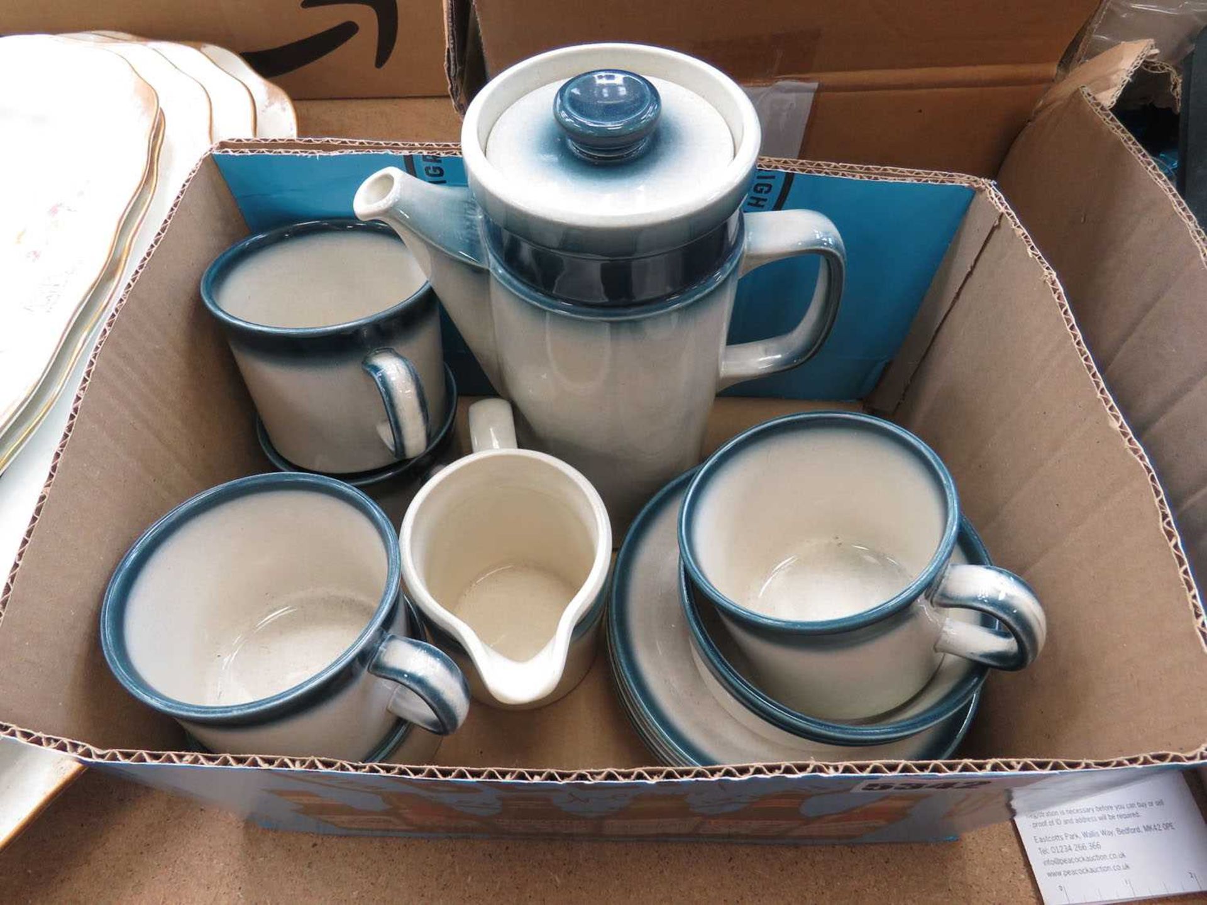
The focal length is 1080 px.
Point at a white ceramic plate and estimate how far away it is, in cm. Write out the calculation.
Location: (692, 691)
Endpoints: (612, 600), (945, 755)
Span in the image = √((945 - 612)² + (755 - 600)²) = 367 px
Physical span ≈ 13.4 cm
Distance = focal length × physical span / span in the image = 1080 × 13.4 / 367 = 39.4 cm
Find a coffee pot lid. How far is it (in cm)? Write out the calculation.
Location: (611, 148)
Endpoints: (464, 152), (755, 145)
Span in the image = √((755 - 464)² + (152 - 145)²) = 291 px
Physical span ≈ 9.2 cm
Distance = focal length × physical span / span in the image = 1080 × 9.2 / 291 = 34.1 cm
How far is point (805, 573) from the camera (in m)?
0.439
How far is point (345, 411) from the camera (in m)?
0.424
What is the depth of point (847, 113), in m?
0.467
